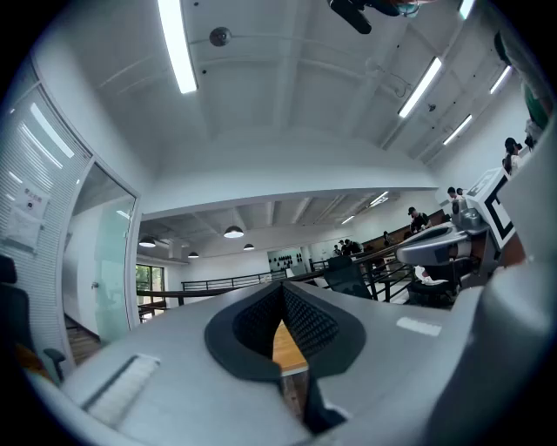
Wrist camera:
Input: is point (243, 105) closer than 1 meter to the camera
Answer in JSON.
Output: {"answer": false}
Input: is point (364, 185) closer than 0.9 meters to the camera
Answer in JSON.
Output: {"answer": false}
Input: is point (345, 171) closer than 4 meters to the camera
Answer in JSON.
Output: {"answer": true}
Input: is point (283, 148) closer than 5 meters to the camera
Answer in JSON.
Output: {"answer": true}
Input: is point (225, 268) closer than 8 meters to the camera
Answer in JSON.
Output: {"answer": true}
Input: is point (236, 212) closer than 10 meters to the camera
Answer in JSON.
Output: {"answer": true}
